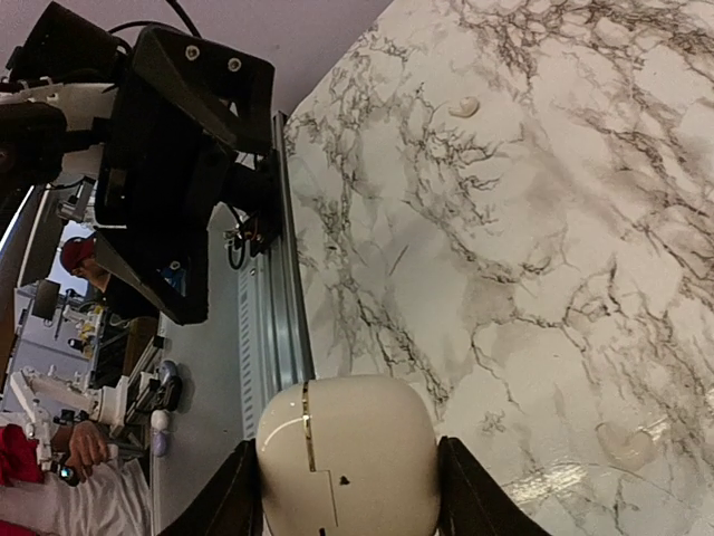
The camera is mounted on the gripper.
* **farther from camera (the white charging case seen at x=348, y=458 vs the spot at pixel x=606, y=227):** The spot at pixel x=606, y=227.
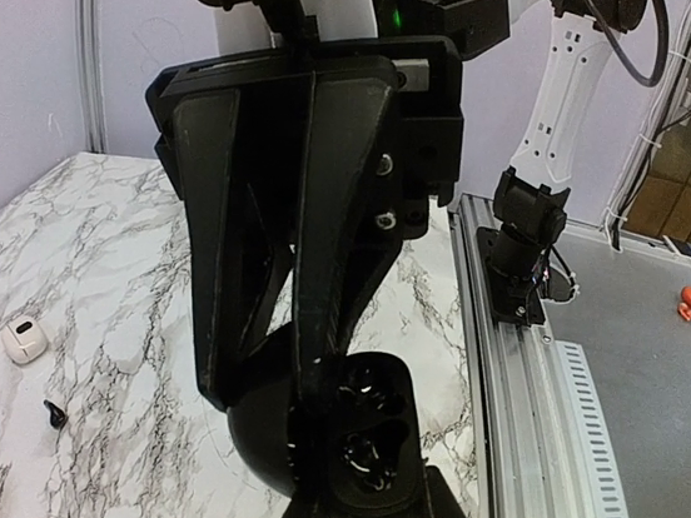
* **farther from camera (the black charging case seen at x=368, y=439 vs the earbud seen at x=51, y=413):** The earbud.
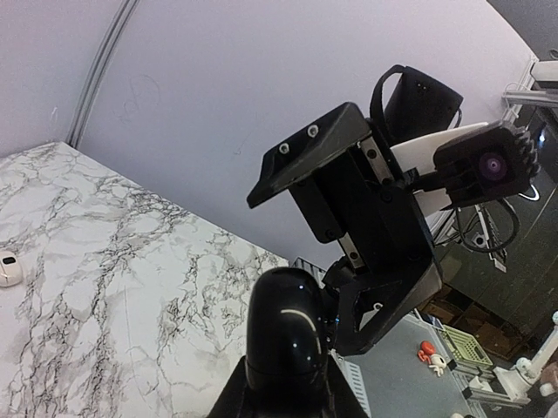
* **farther from camera (the case seen at x=288, y=335 vs the spot at pixel x=70, y=349):** The spot at pixel x=70, y=349.
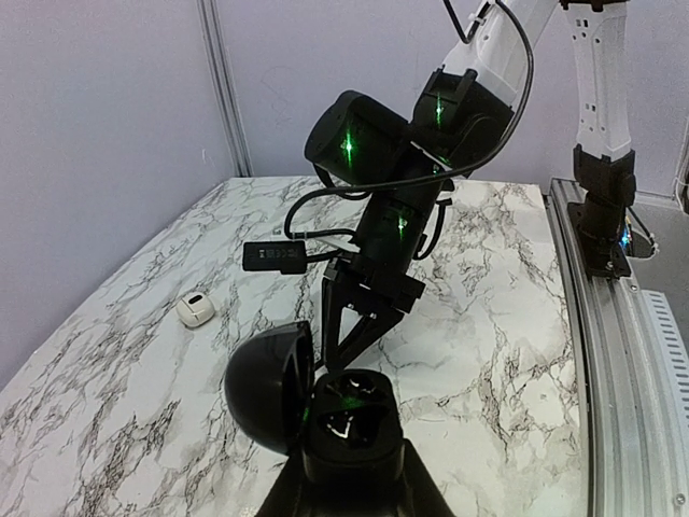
* **farther from camera (the spot at pixel x=185, y=179 vs the charging case seen at x=347, y=415):** The spot at pixel x=185, y=179.
